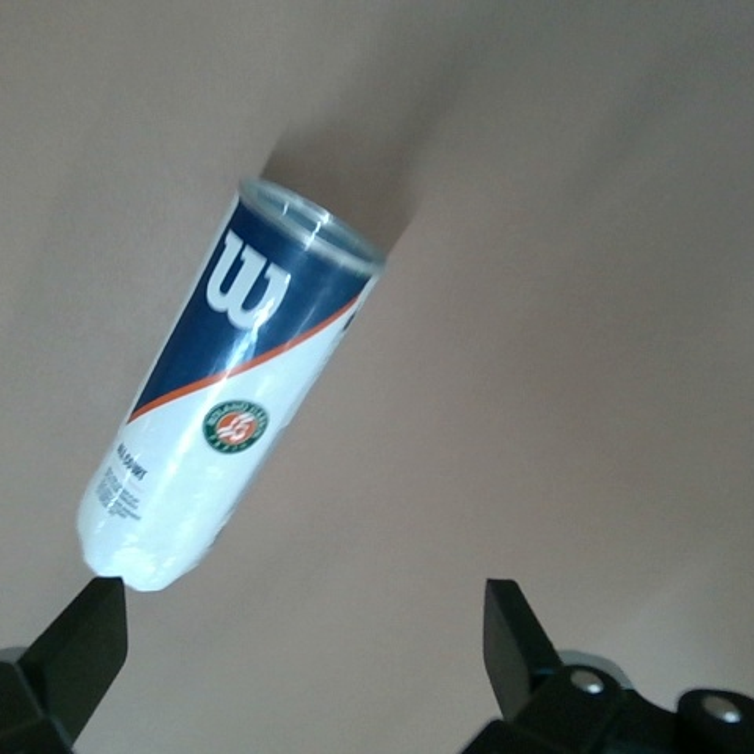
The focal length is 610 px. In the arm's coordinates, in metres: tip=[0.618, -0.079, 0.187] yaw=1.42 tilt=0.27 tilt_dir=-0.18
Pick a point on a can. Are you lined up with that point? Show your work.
Can: pixel (285, 281)
Spot straight below the gripper: (327, 375)
Error right in the image ≈ -0.012 m
Error up in the image ≈ 0.069 m
Image right, in the arm's axes = (cos(yaw), sin(yaw)) = (cos(1.42), sin(1.42)) = (0.150, 0.989)
Image up, in the arm's axes = (-sin(yaw), cos(yaw)) = (-0.989, 0.150)
Move = error right · image right + error up · image up = -0.012 · (0.150, 0.989) + 0.069 · (-0.989, 0.150) = (-0.070, -0.002) m
Target = tip + move = (0.618, -0.079) + (-0.070, -0.002) = (0.548, -0.081) m
Distance to move = √((-0.070)² + (-0.002)²) = 0.070 m
Lined up (within 0.02 m)? 0.070 ≥ 0.02, so no
